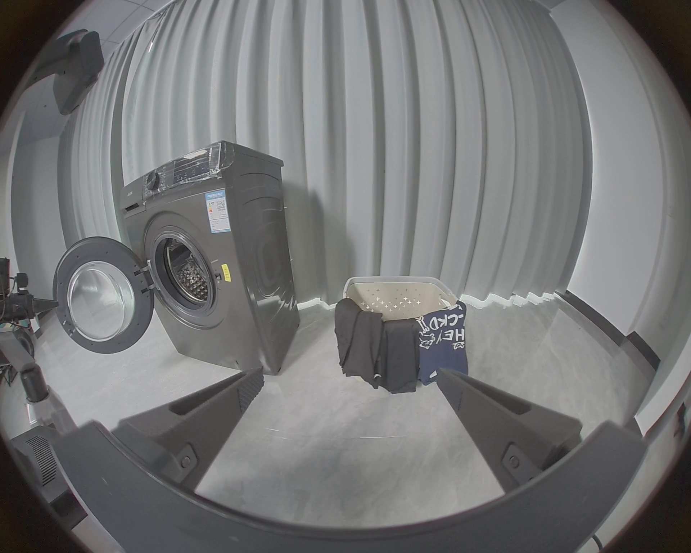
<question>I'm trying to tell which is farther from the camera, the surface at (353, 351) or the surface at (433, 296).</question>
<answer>The surface at (433, 296)</answer>
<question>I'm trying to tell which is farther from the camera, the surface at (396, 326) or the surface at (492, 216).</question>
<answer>The surface at (492, 216)</answer>
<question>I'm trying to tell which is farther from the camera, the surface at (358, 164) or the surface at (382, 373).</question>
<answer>The surface at (358, 164)</answer>
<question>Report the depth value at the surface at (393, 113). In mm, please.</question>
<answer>Approx. 739 millimetres</answer>
